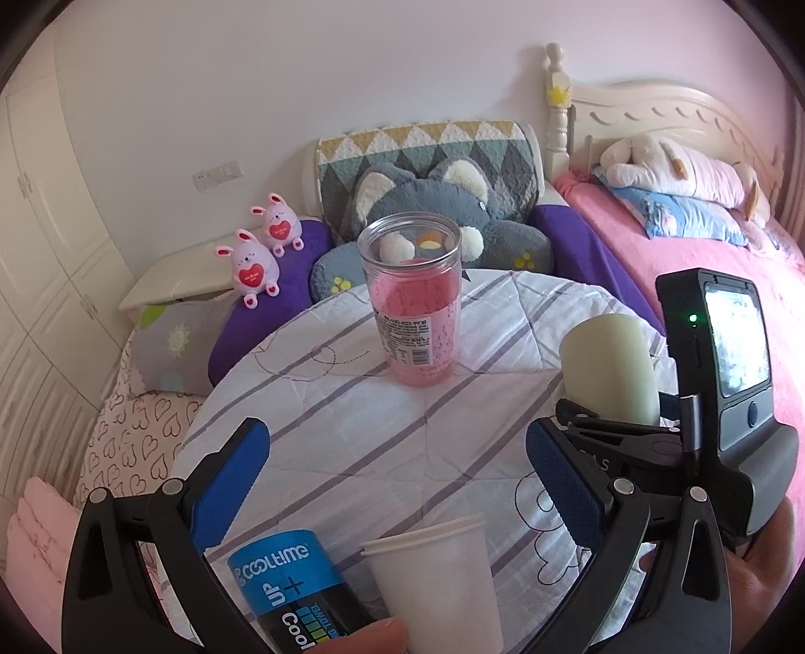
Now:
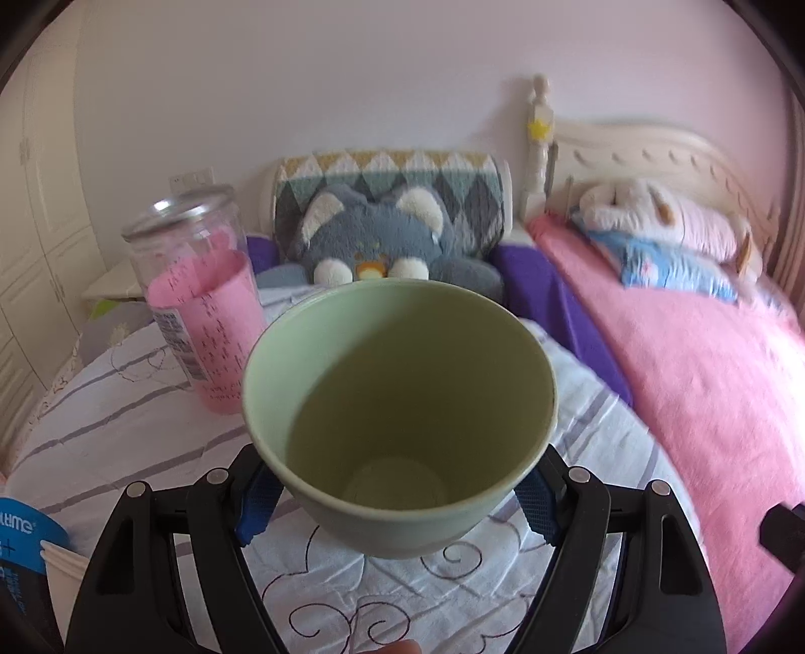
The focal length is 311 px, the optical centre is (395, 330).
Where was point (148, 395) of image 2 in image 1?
[339, 389]
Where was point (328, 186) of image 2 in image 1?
[373, 166]
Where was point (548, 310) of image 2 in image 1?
[592, 265]
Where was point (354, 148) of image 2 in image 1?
[387, 125]
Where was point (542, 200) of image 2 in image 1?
[565, 159]
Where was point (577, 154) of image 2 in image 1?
[593, 114]
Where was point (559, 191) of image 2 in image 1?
[580, 149]
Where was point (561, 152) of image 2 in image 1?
[579, 113]
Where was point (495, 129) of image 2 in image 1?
[516, 95]
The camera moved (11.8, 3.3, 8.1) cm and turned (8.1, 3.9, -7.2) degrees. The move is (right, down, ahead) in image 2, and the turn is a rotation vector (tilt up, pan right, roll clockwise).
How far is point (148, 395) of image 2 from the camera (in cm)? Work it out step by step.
Match in image 1: (339, 389)
Lens distortion: too large to triangulate
Estimated depth ≈ 18.6 cm
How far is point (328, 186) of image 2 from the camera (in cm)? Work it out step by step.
Match in image 1: (373, 166)
Lens distortion: too large to triangulate
Estimated depth ≈ 78.8 cm
